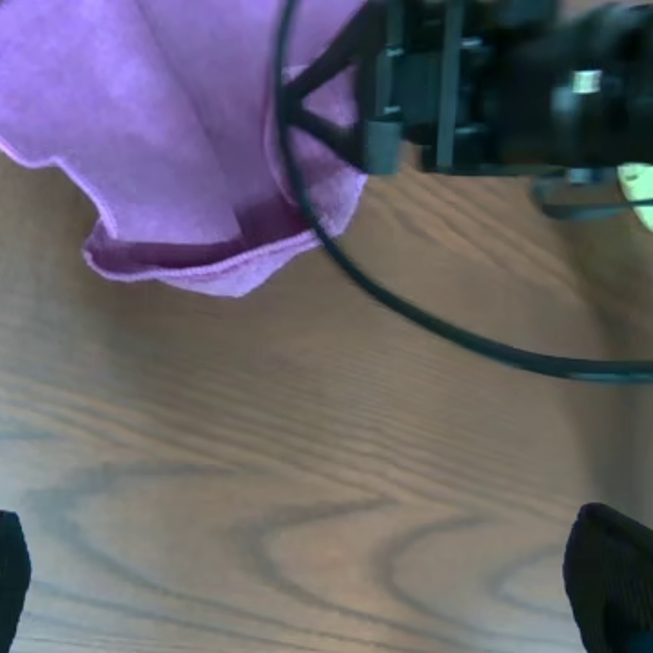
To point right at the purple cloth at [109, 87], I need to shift 9.4 centimeters left and 4.9 centimeters up.
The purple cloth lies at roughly 31.3 centimeters from the camera.
